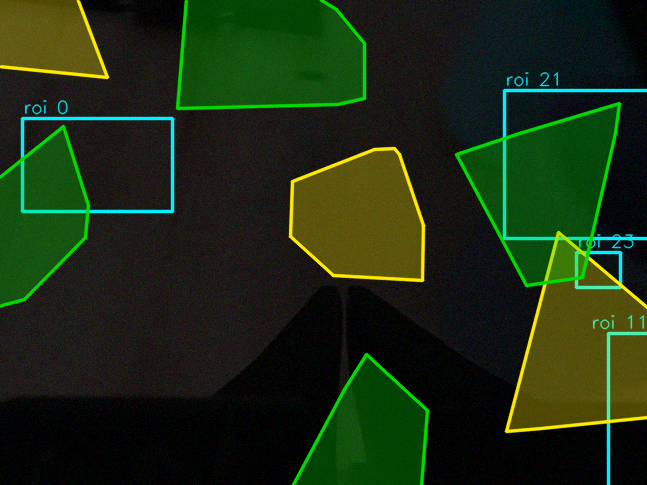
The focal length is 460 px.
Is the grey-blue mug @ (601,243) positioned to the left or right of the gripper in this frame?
right
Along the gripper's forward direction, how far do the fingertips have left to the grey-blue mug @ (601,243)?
19 millimetres
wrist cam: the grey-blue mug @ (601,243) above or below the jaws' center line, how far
up: 10 millimetres
